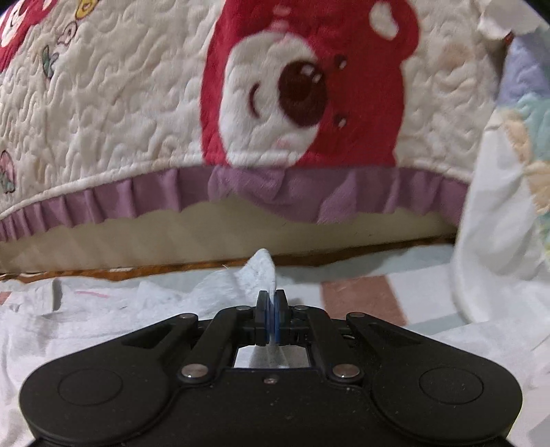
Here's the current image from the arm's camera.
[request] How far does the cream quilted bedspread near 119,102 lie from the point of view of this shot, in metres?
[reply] ~0.190 m
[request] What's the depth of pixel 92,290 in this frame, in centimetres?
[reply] ~27.4 cm
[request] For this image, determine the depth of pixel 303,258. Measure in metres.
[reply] ~0.272 m
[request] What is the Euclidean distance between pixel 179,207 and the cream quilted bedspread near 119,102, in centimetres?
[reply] ~12.3 cm
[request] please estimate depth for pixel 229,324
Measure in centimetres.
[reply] ~8.5 cm
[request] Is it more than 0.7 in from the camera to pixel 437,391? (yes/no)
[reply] yes
